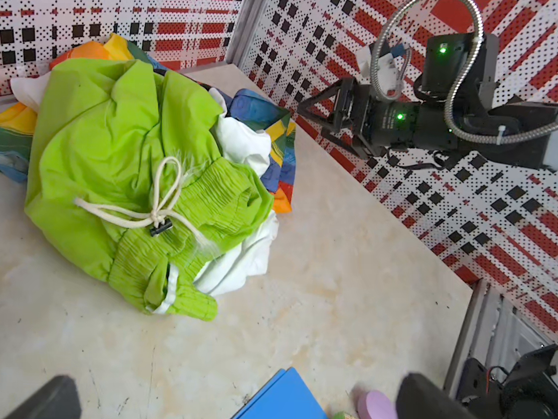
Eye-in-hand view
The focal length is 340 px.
**Swinging the camera to the right, is the white drawstring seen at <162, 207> lost from view earlier or later than the middle of the current shot?**
earlier

**To move the green garment seen at <119, 117> closer to the middle of the picture, which way would it have to go, right or left?**
right

**If the gripper moves left in the camera's view, relative to the white drawstring is it heading away from it or toward it?**
toward it

